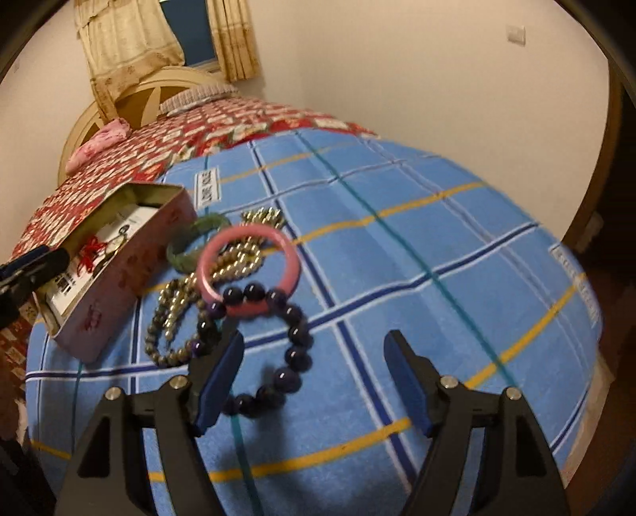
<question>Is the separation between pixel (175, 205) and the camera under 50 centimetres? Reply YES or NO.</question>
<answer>YES</answer>
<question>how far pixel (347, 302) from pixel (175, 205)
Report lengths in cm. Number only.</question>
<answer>18.2</answer>
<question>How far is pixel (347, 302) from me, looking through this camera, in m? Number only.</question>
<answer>0.158</answer>
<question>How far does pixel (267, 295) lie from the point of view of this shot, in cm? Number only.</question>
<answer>15.2</answer>
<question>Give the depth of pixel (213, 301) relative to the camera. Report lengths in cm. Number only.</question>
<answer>14.9</answer>
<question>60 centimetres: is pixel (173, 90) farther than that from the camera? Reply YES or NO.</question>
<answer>YES</answer>
